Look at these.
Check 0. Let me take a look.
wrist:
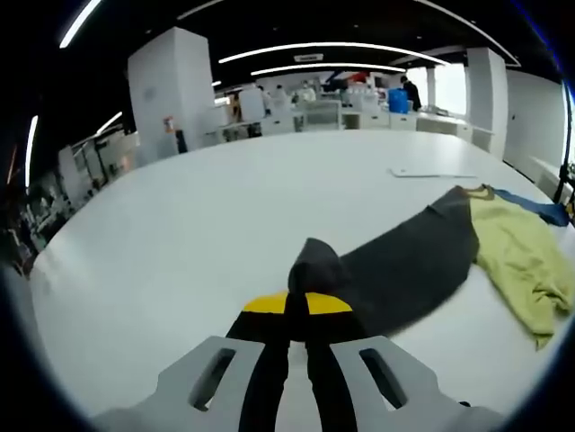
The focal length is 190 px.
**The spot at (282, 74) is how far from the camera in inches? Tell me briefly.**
210.2 inches or so.

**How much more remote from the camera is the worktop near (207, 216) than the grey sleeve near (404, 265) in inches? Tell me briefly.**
It's 5.8 inches farther away.

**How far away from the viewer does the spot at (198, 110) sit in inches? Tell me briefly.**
It's about 87.2 inches away.

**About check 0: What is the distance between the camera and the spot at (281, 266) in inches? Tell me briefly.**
The camera is 8.3 inches from the spot at (281, 266).

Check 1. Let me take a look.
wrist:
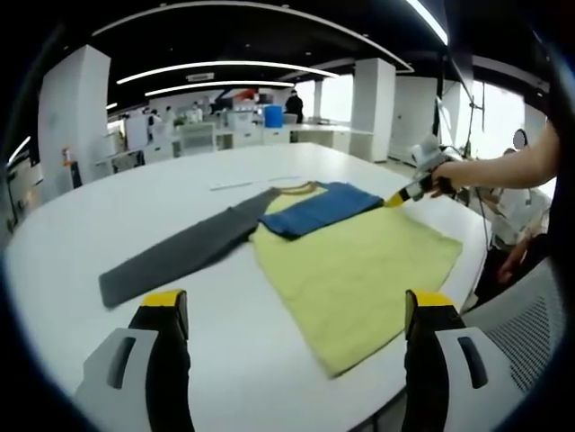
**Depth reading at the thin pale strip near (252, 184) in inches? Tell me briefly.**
I'd estimate 21.5 inches.

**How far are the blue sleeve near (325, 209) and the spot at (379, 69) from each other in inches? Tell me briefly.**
That's roughly 185.8 inches.

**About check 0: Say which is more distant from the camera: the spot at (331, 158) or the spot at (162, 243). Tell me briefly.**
The spot at (331, 158) is farther.

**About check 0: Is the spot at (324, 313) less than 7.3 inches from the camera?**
yes

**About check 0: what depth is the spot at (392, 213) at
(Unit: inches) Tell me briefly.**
The spot at (392, 213) sits about 10.6 inches away.

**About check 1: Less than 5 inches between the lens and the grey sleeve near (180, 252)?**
no

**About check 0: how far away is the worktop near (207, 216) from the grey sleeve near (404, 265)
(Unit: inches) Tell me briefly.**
Just about 12.7 inches.

